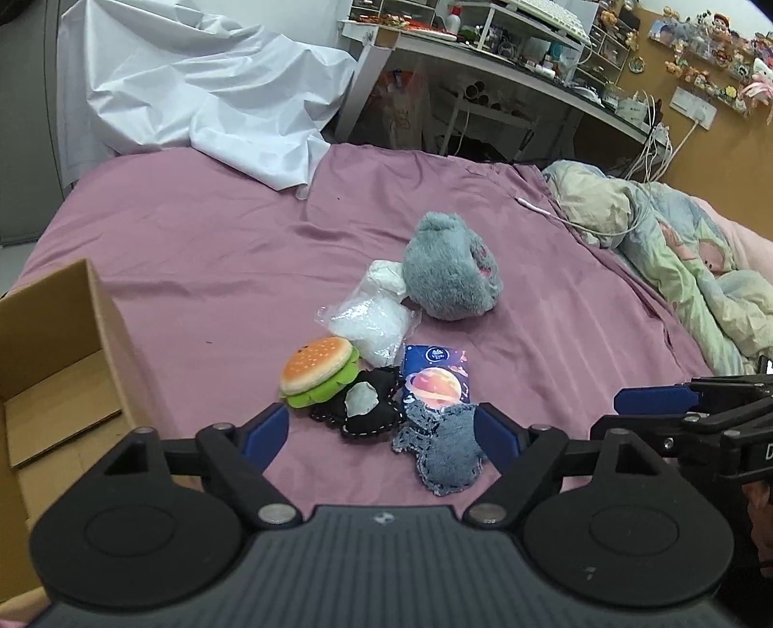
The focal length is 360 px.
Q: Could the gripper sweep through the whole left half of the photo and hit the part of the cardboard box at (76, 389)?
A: Yes.
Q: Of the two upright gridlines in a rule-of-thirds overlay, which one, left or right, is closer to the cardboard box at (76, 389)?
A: Left.
